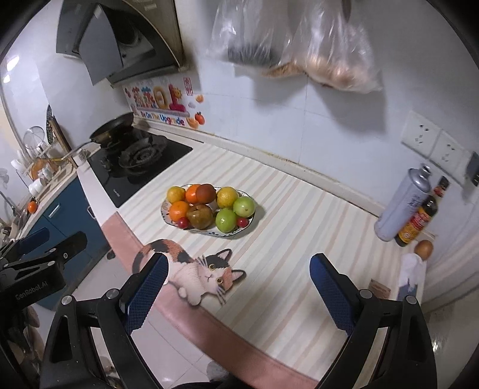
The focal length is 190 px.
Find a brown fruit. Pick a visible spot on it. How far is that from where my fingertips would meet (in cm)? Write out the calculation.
Where the fingertips would meet: at (239, 254), depth ≈ 12.9 cm
Brown fruit: at (205, 192), depth ≈ 47.3 cm
Ahead = object depth − fingertip depth = 47.3 − 12.9 = 34.4 cm
Right of the fingertips ≈ -8.5 cm
Down from the fingertips ≈ -6.5 cm
Distance = √(ahead² + right² + down²) = √(34.4² + (-8.5)² + (-6.5)²) = 36.0 cm
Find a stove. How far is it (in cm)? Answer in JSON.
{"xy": [128, 165], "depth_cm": 70.1}
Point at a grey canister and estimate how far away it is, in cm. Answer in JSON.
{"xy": [393, 215], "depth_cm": 34.9}
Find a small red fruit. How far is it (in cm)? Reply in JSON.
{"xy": [242, 222], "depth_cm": 45.5}
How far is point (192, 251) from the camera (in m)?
0.455
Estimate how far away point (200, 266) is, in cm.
42.8
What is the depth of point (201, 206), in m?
0.467
